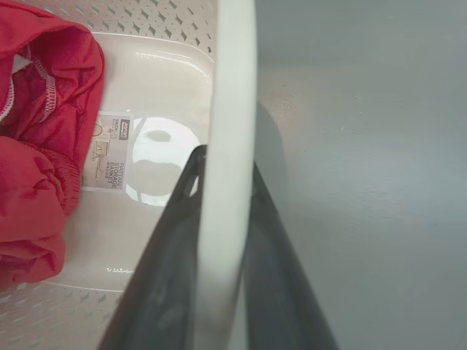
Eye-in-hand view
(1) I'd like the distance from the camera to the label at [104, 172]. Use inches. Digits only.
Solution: 9.6
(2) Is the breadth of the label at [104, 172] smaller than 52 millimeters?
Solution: yes
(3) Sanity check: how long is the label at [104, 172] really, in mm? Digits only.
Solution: 59
